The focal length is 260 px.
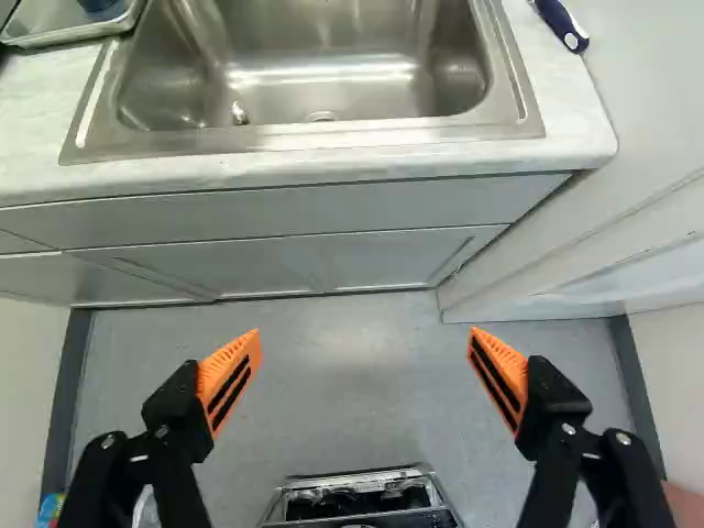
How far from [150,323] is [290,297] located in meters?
0.60

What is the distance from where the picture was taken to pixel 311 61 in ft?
2.00

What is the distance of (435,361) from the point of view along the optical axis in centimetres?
109.3

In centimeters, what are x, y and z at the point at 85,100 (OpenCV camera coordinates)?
(-38.9, -24.5, 35.5)

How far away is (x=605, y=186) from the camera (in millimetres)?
349

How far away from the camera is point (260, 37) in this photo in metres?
0.57

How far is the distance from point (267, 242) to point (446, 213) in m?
0.35

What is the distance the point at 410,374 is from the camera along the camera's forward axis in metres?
1.08

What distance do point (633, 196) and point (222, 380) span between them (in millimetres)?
466

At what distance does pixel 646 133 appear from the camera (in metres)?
0.29

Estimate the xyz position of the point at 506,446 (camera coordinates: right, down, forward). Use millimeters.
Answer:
(561, 666, 1011)

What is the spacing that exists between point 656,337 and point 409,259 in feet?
3.37

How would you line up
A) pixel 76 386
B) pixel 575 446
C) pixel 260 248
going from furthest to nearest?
pixel 76 386, pixel 260 248, pixel 575 446

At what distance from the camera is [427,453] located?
39.46 inches

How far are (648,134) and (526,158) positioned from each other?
129mm

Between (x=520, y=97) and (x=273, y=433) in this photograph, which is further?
(x=273, y=433)

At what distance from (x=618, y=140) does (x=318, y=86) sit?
58.8cm

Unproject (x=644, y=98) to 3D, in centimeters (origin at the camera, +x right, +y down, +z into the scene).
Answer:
(32.9, -20.5, 29.2)

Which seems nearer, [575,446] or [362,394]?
[575,446]

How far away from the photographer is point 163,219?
42.2 centimetres

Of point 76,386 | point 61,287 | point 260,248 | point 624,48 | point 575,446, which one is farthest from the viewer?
point 76,386

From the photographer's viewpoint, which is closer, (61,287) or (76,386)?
(61,287)

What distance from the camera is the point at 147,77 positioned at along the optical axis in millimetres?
405
